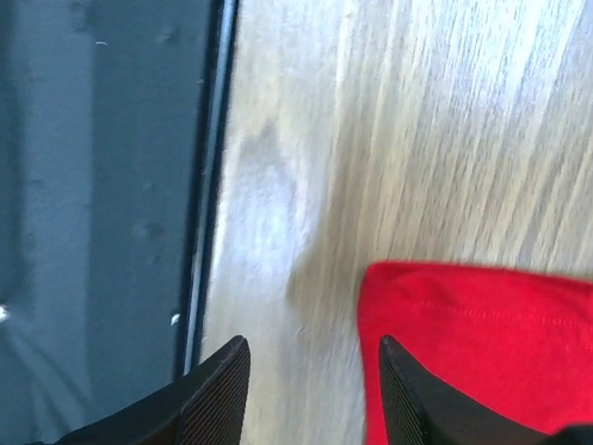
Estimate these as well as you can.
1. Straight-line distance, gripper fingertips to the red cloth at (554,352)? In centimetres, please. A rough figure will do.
9
